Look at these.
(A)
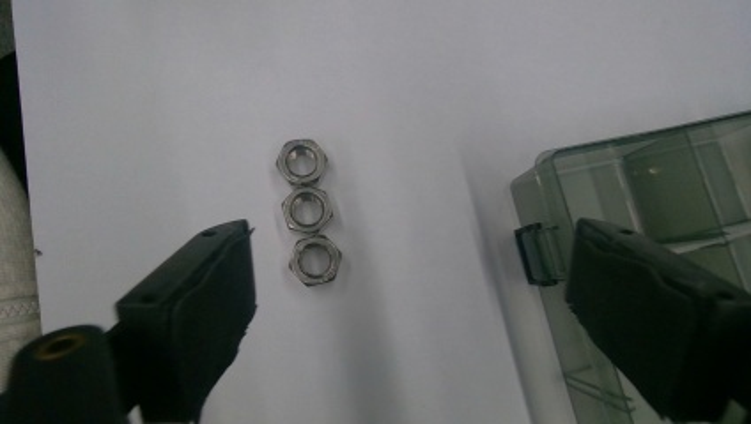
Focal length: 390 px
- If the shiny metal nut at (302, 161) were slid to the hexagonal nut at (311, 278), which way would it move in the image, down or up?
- down
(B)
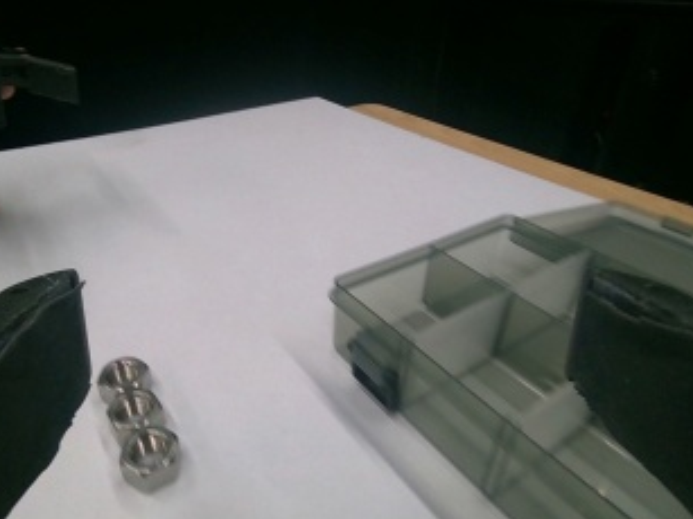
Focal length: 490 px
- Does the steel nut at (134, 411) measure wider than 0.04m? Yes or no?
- no
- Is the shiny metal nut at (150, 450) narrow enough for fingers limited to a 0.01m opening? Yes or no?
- no
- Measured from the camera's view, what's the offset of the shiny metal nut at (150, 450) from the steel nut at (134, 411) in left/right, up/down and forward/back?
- right: 0.011m, then down: 0.010m, then back: 0.016m
